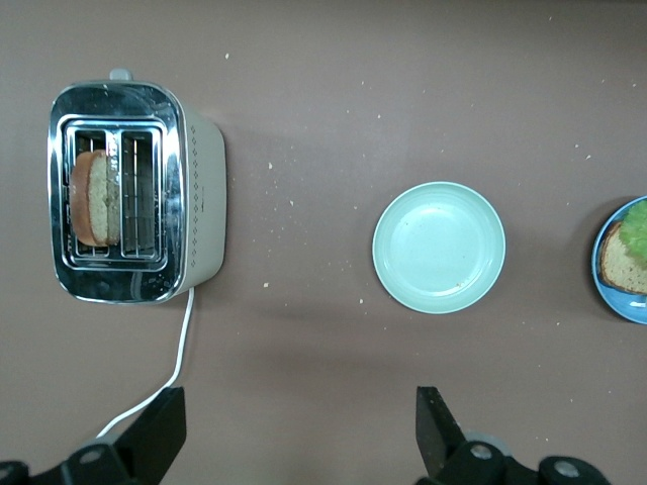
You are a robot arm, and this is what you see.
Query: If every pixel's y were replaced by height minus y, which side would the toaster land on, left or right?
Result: Left.
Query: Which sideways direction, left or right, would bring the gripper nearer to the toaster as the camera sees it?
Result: Left.
